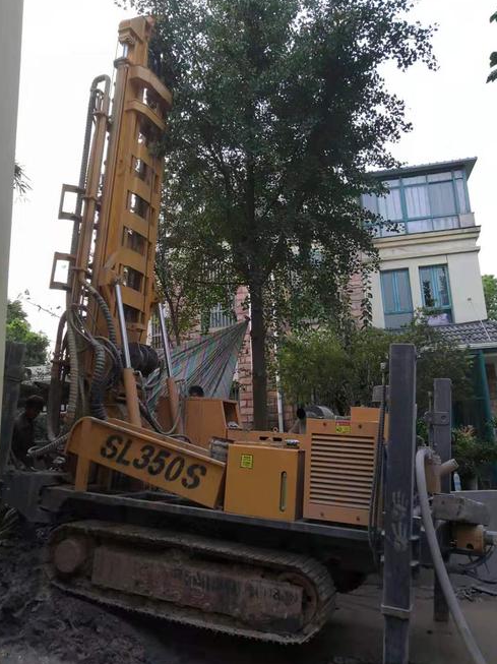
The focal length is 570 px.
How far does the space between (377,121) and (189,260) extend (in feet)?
13.6

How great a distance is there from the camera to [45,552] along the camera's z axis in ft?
17.0

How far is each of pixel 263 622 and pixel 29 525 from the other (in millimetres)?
3029

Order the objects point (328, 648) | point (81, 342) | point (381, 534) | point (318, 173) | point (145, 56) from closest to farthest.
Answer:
point (381, 534), point (328, 648), point (81, 342), point (145, 56), point (318, 173)

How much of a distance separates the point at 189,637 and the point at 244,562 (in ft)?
3.32

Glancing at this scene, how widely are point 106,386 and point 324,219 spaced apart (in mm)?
4770

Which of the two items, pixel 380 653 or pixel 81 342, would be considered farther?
pixel 81 342

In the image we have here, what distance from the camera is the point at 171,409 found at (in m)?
6.19

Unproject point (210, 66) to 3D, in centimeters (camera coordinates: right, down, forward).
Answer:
(-55, -391, 835)

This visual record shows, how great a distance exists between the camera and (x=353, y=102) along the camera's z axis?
858 centimetres

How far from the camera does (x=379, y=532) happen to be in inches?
159

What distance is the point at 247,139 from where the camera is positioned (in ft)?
26.5

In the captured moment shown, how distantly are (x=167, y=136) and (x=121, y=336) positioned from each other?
2.88m

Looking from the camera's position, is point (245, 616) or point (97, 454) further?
point (97, 454)

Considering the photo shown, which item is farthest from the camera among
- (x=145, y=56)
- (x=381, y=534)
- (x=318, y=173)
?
(x=318, y=173)

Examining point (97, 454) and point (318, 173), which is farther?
point (318, 173)

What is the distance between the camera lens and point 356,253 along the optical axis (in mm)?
9512

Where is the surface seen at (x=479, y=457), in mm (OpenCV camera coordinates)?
(4807, 2605, 11805)

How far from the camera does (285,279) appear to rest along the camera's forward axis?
963 centimetres

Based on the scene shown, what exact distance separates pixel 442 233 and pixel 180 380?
12.6 meters

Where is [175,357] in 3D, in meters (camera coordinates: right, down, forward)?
(-1.19, 0.41, 9.22)

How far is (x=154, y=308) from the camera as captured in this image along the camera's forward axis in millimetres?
6890

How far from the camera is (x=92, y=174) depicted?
6.22m
